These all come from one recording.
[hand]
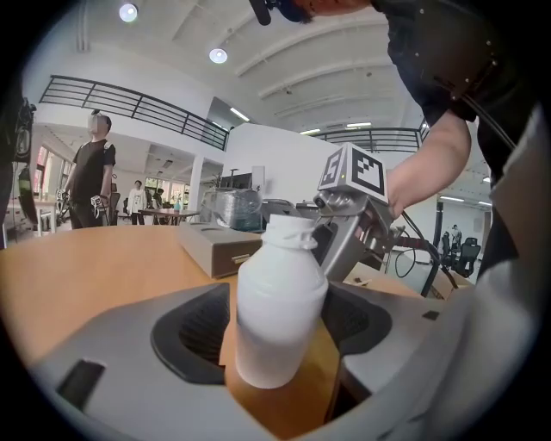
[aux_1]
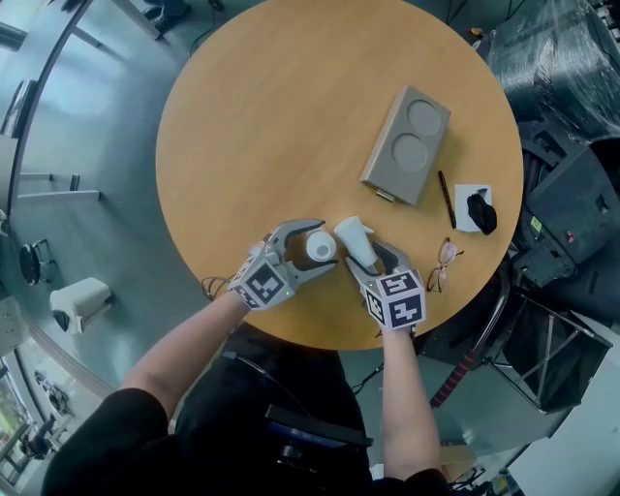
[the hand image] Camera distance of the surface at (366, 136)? Maybe 3.92 m.
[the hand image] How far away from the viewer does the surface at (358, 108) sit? Maybe 5.06 m.
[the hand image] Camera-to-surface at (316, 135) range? The camera is 5.09 m from the surface at (316, 135).
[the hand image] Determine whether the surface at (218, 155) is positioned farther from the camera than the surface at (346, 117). no
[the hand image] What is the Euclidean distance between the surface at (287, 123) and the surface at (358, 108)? Approximately 4.53 m.
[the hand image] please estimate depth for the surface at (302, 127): The camera is 7.79 m from the surface at (302, 127).
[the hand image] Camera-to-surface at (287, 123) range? Its depth is about 7.69 m.
